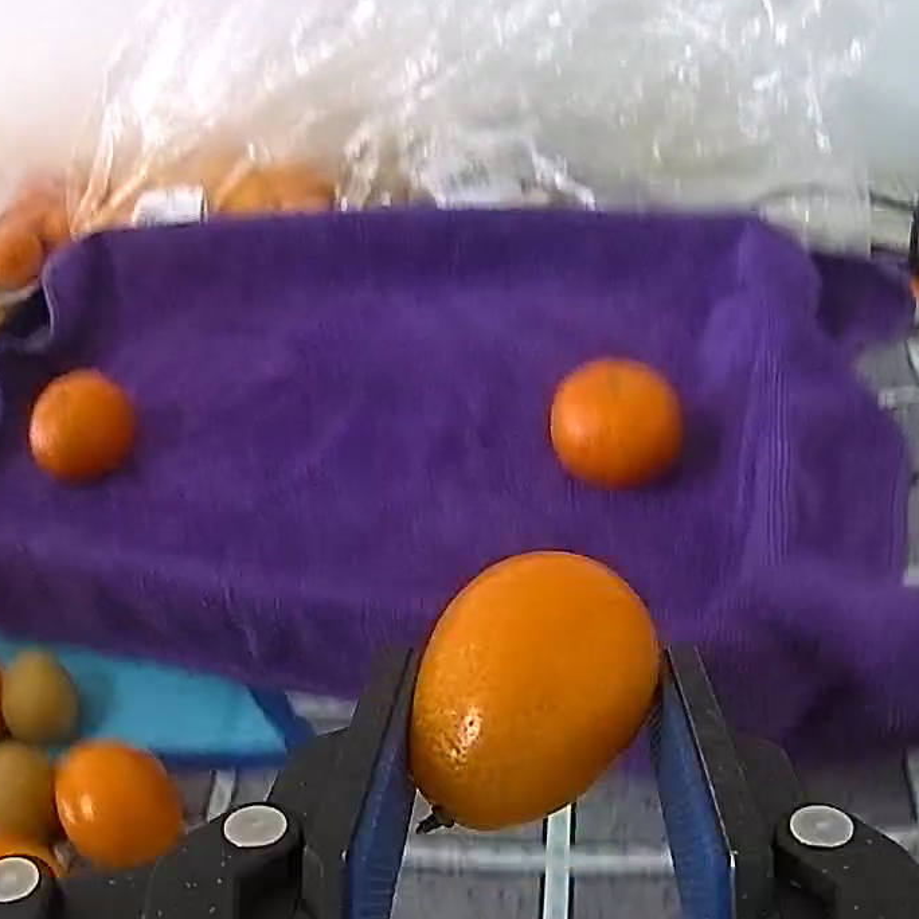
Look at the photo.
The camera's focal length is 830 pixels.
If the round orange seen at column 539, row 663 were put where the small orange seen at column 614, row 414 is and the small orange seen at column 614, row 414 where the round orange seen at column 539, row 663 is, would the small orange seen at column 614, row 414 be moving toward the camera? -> yes
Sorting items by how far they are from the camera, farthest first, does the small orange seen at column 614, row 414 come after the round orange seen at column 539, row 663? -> no
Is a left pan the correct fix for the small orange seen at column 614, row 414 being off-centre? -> no
